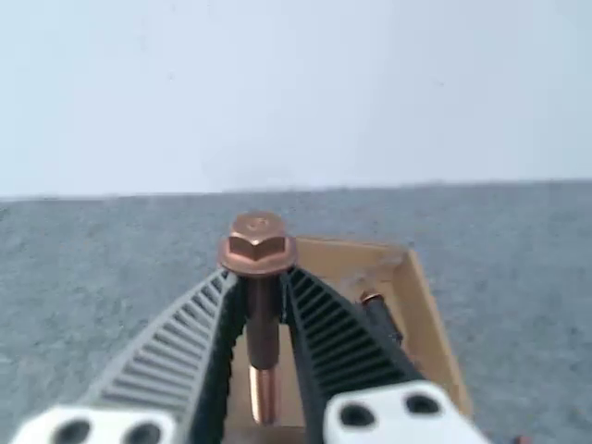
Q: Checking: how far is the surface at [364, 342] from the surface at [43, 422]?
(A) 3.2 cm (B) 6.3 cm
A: (B)
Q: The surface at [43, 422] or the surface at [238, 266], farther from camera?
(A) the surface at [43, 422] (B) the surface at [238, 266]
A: (B)
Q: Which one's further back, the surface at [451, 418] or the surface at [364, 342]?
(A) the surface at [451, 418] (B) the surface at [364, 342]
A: (B)
